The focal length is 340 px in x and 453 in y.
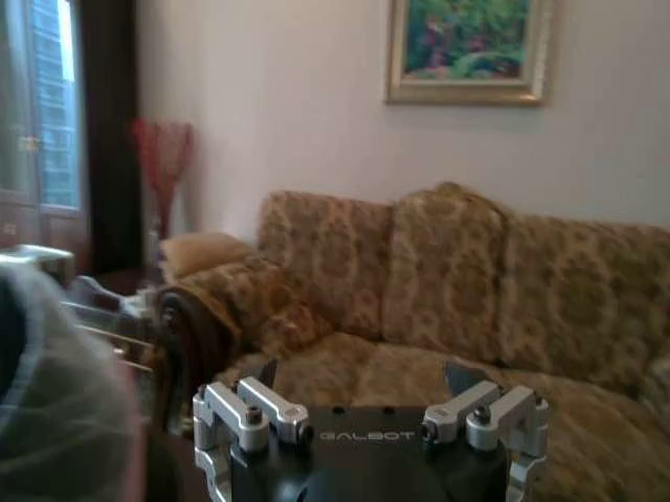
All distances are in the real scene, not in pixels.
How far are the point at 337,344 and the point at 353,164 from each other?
33.61 inches

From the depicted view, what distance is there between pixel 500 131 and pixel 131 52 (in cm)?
243.1

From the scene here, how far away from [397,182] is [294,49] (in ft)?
2.893

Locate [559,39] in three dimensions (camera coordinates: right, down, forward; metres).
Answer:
(1.081, -0.799, 1.665)

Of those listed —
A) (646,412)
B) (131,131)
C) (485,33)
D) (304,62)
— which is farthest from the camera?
(131,131)

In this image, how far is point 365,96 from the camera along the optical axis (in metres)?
1.977

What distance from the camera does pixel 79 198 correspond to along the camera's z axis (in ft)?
7.101

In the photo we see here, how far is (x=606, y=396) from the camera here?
1.319 meters

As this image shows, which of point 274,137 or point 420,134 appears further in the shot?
point 274,137

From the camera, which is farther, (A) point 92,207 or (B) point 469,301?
(A) point 92,207

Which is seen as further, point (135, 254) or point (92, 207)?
point (135, 254)

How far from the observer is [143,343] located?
1555mm

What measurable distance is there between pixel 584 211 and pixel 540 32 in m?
0.699

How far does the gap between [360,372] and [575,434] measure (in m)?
0.743

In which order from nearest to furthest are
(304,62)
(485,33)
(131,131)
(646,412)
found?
(646,412) → (485,33) → (304,62) → (131,131)

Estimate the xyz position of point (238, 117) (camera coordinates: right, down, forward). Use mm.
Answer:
(-666, -683, 2237)

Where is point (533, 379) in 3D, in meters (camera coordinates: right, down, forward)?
(0.780, 0.372, 1.363)

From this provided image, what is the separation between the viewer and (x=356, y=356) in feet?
4.980

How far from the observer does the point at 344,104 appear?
2.017 m

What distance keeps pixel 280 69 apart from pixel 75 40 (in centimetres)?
121.1

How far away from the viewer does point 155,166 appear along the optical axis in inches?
87.55

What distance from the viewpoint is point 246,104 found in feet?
7.248

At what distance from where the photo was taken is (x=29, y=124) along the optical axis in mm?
2221
